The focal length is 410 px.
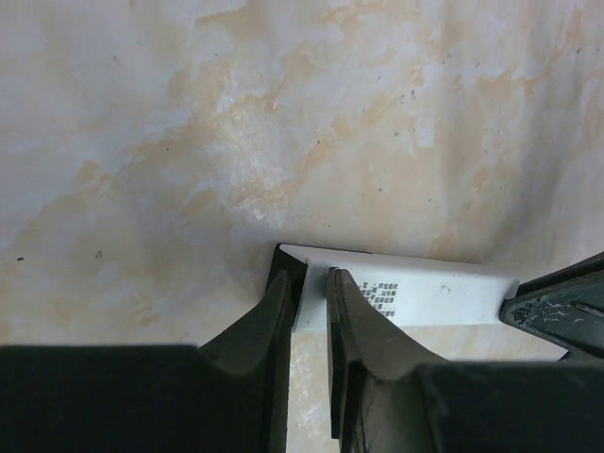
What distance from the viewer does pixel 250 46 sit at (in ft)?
0.45

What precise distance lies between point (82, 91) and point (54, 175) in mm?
25

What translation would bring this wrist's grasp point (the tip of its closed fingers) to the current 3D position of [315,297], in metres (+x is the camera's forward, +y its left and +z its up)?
(0.002, 0.000, -0.007)

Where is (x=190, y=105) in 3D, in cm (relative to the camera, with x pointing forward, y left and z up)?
(13.2, 3.6, 3.9)

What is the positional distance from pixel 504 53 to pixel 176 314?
0.665 feet

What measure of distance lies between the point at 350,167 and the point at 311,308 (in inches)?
2.45

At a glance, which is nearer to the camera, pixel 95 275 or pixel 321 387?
pixel 95 275

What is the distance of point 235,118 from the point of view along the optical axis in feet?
0.46

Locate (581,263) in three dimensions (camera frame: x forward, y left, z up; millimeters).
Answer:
(220, -156, -21)

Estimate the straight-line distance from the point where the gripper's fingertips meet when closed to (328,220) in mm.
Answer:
34

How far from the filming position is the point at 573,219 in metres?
0.30

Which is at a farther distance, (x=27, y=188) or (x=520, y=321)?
(x=520, y=321)

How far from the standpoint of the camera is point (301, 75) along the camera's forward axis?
0.15 metres

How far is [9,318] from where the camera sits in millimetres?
121

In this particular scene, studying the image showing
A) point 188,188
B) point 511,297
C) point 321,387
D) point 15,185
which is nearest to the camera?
point 15,185

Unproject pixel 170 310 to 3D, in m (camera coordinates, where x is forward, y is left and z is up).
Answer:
(0.147, 0.047, -0.030)

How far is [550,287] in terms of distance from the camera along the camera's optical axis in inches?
8.38

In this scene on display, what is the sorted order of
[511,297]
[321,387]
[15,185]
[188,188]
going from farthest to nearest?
[511,297] → [321,387] → [188,188] → [15,185]

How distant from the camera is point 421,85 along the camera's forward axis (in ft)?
0.60

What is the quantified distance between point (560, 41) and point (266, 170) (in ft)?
0.66

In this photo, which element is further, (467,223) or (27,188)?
(467,223)

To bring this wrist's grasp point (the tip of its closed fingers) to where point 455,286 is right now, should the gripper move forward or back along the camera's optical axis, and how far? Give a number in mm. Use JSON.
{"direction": "forward", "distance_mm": 45}

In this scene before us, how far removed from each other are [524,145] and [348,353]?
0.21m

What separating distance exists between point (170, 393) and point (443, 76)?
0.621ft

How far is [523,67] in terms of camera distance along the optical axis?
8.65 inches

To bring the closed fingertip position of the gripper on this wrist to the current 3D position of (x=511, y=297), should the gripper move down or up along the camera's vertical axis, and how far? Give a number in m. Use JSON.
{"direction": "down", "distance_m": 0.021}

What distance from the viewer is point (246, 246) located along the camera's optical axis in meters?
0.16
